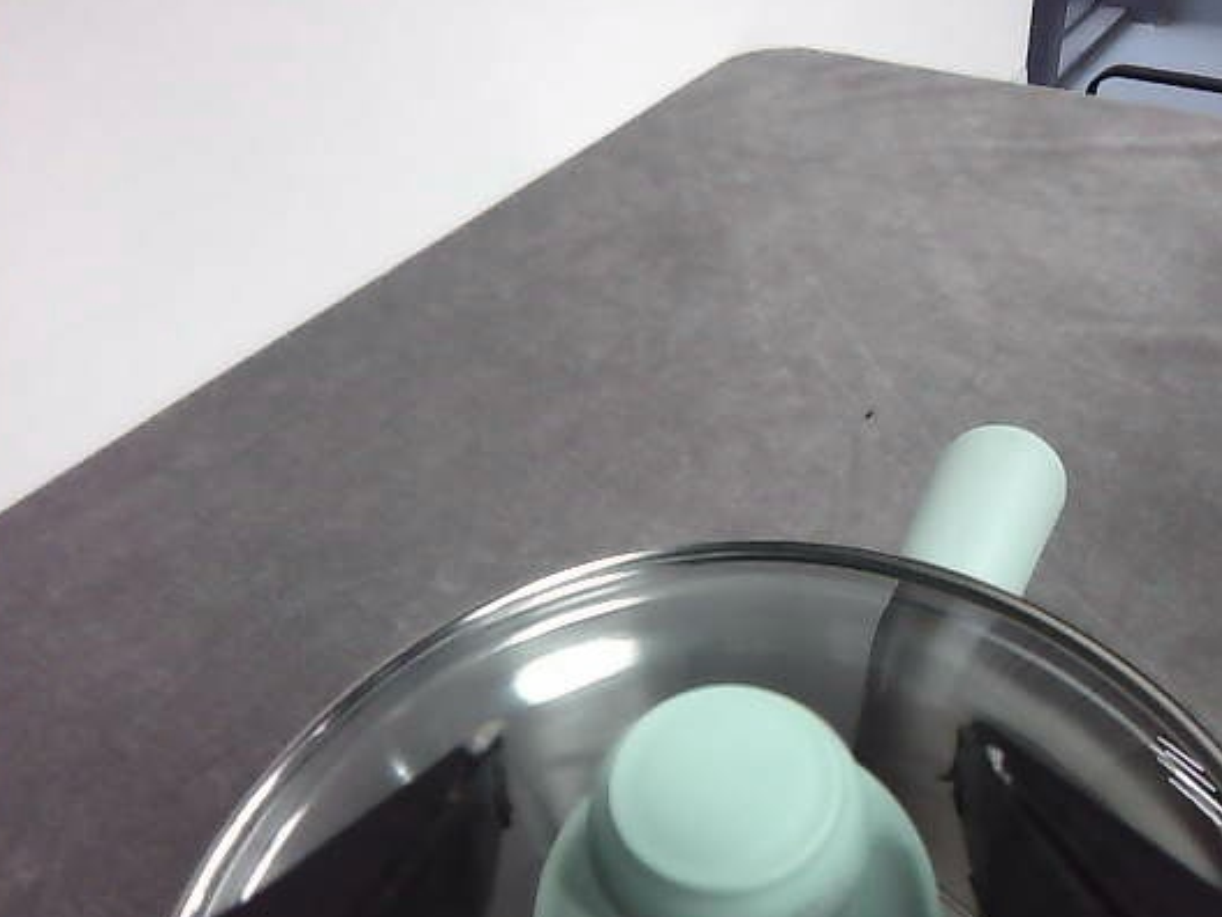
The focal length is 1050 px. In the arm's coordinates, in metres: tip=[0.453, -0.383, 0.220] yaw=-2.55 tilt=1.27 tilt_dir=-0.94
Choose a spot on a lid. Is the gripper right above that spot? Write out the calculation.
Lid: at (901, 651)
Going straight down, the gripper lands at: (738, 761)
Error right in the picture ≈ 0.025 m
Error up in the picture ≈ 0.058 m
Picture right, in the arm's axes = (cos(yaw), sin(yaw)) = (cos(-2.55), sin(-2.55)) = (-0.830, -0.558)
Picture up, in the arm's axes = (-sin(yaw), cos(yaw)) = (0.558, -0.830)
Move = error right · picture right + error up · picture up = 0.025 · (-0.830, -0.558) + 0.058 · (0.558, -0.830) = (0.012, -0.062) m
Target = tip + move = (0.453, -0.383) + (0.012, -0.062) = (0.465, -0.445) m
Length of the move = √(0.012² + (-0.062)²) = 0.063 m
Lined up (within 0.02 m)? 0.063 ≥ 0.02, so no
